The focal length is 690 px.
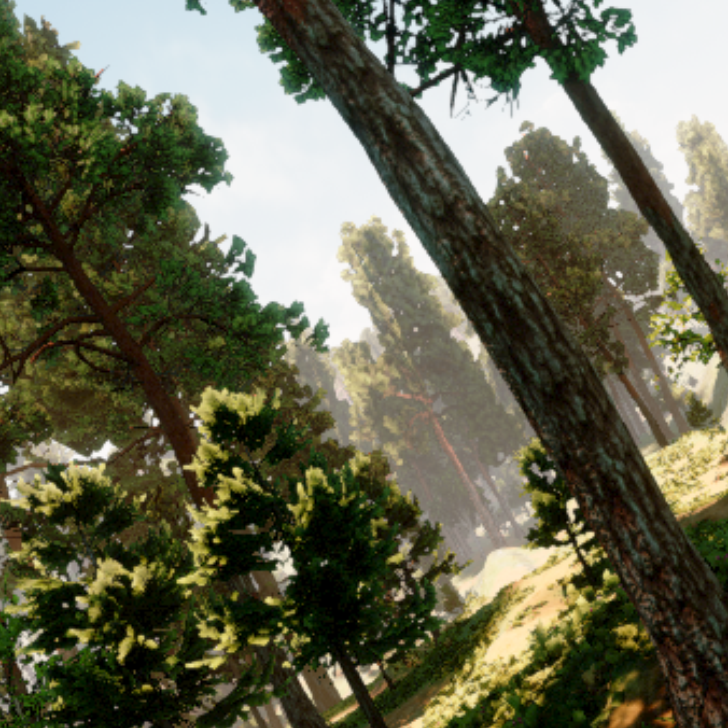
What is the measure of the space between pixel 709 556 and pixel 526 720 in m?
3.04

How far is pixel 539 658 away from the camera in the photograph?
939cm

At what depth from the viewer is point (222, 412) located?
1029 centimetres

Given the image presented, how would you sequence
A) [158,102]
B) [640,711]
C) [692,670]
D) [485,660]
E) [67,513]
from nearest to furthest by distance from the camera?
[692,670], [640,711], [485,660], [67,513], [158,102]

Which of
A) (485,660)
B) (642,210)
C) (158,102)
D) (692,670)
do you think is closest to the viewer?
(692,670)

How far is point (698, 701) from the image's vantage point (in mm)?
5351

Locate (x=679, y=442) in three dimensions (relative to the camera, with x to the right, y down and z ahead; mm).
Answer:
(17097, 4260, 34768)

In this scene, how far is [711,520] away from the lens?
14009 millimetres

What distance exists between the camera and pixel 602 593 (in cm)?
1310

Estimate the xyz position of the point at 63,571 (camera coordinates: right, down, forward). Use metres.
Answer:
(-12.82, 9.28, 31.98)

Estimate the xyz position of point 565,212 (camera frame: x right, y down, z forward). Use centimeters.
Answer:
(2211, -1620, 7375)

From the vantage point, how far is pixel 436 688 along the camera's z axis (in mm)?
17365

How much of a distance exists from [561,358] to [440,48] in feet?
22.8

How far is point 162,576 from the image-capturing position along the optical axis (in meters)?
14.6

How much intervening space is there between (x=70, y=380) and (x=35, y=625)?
35794mm

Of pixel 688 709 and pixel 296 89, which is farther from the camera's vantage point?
pixel 296 89

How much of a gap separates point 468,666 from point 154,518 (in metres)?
30.7

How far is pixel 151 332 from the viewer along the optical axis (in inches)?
836

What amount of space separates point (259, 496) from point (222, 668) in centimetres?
3369

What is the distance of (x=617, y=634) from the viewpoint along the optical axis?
7.99m

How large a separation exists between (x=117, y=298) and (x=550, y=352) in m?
33.7

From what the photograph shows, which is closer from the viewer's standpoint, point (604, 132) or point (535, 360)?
point (535, 360)
